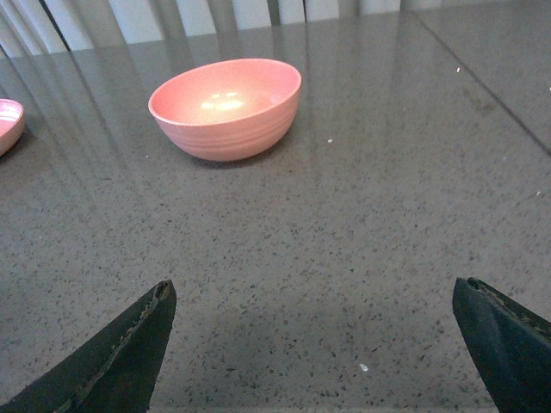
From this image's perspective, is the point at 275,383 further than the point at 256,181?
No

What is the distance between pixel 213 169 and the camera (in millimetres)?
306

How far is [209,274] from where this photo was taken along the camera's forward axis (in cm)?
21.9

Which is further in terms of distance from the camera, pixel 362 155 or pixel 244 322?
pixel 362 155

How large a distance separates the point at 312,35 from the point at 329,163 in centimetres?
36.2

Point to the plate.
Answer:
(7, 123)

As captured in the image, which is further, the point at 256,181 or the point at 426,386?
the point at 256,181

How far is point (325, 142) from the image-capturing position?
0.32m

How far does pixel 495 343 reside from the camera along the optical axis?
82 mm

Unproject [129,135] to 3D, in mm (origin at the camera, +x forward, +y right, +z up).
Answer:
(376, -161, 83)

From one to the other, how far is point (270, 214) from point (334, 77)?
251mm

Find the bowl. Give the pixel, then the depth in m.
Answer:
(225, 107), 0.363 m

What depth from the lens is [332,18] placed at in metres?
0.61

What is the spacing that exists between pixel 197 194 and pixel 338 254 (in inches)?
5.09

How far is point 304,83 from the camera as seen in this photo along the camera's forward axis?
419 millimetres

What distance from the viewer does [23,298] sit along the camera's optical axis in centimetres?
22.4

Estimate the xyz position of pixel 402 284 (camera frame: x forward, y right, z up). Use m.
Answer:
(0.195, 0.072, -0.042)

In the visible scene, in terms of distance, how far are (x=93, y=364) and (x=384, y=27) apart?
61.4 centimetres

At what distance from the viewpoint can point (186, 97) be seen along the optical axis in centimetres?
34.2
